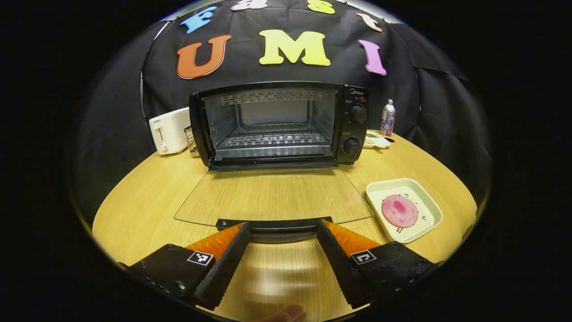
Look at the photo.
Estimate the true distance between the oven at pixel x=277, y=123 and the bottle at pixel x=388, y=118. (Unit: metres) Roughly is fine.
0.47

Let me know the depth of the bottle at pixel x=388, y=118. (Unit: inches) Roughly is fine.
18

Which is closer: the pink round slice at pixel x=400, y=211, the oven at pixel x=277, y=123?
pink round slice

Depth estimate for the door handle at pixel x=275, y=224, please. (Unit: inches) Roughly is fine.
6

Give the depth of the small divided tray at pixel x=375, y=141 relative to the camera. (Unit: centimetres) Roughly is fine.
41

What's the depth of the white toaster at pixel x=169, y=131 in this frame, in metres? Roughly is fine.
0.33

